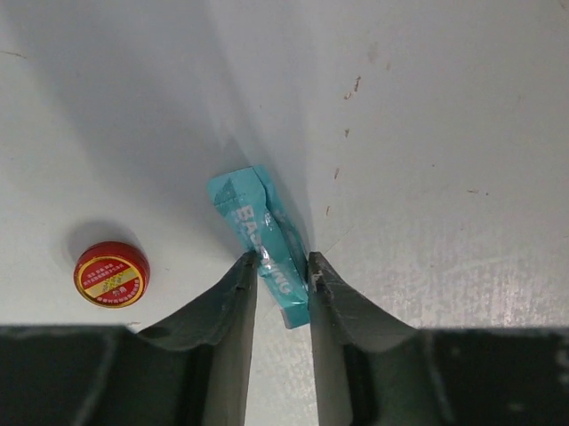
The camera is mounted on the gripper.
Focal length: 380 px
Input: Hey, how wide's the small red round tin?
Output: 26 mm.
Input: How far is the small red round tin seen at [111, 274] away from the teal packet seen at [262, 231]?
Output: 57 mm.
